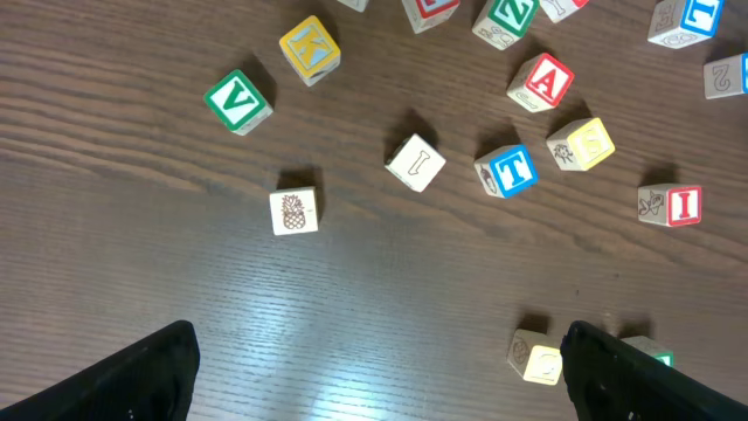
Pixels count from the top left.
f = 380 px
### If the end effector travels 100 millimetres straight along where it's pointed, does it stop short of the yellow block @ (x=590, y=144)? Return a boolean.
True

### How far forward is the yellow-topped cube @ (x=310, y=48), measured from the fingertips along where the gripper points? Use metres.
0.201 metres

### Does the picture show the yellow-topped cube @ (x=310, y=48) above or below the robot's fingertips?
Above

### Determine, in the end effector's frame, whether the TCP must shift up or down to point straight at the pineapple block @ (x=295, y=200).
Down

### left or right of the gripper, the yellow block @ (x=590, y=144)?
Right

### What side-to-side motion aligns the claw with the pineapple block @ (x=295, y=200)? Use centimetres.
Left: 5.6 centimetres

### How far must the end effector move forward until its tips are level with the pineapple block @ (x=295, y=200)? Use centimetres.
16.6 centimetres

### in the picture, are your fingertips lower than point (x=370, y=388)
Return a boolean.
False

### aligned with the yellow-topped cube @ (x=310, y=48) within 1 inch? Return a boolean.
False

